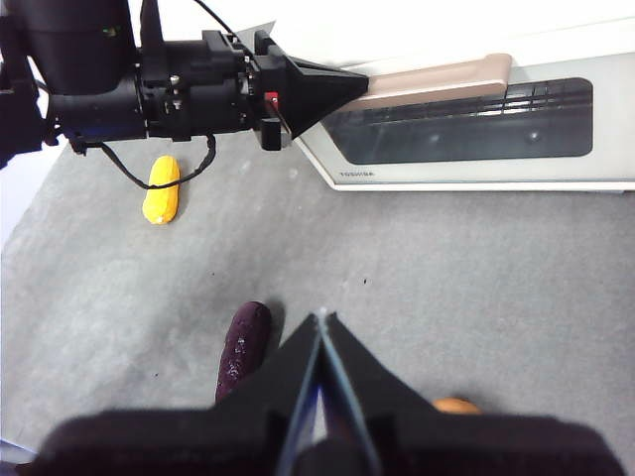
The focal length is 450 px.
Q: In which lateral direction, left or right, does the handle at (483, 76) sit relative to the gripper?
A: right
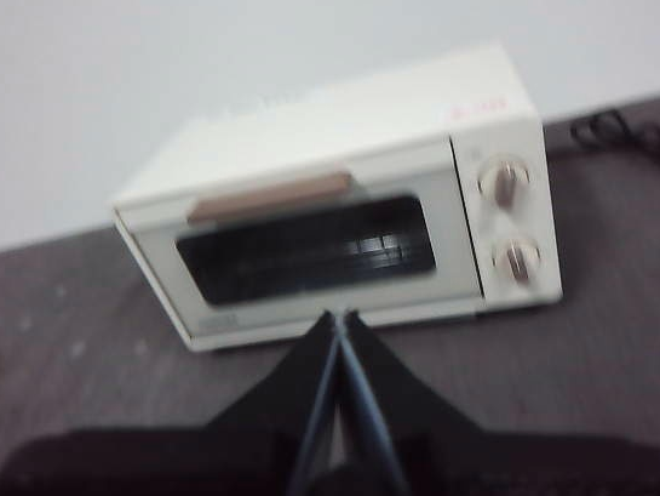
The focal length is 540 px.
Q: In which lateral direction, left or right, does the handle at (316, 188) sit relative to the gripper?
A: left
